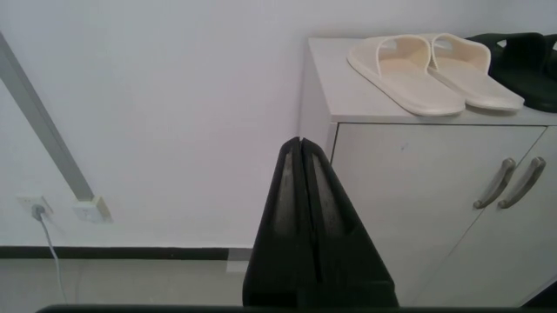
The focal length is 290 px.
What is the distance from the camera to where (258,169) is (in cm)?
60.6

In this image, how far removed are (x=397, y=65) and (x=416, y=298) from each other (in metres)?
0.450

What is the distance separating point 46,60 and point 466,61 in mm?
610

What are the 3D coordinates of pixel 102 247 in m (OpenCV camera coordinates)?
(-0.476, 0.239, 0.757)

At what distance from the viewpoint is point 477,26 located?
1.499ft

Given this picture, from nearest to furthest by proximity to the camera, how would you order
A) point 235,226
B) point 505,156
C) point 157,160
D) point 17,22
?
point 505,156, point 17,22, point 157,160, point 235,226

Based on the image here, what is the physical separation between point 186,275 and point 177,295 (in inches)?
2.11

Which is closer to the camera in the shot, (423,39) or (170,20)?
(423,39)

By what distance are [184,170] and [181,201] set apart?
9.9 cm

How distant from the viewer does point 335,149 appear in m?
0.279

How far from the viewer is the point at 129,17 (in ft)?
1.380

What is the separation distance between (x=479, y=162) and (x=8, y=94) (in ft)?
2.333

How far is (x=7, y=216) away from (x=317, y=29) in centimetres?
83.2

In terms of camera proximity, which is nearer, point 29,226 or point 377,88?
point 377,88

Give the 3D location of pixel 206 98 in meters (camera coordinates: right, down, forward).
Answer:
(-0.128, -0.108, 0.505)

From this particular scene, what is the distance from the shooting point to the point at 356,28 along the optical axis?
1.471 ft

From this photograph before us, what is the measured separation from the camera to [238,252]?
0.792 m

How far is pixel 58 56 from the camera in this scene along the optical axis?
0.450m

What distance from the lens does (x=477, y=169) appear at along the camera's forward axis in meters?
0.312

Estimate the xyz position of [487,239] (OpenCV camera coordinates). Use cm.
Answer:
(30.3, 11.6, 40.5)

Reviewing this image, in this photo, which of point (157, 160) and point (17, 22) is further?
point (157, 160)

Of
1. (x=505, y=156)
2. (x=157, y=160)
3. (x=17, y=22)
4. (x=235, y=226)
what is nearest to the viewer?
(x=505, y=156)

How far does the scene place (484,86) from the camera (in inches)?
11.14
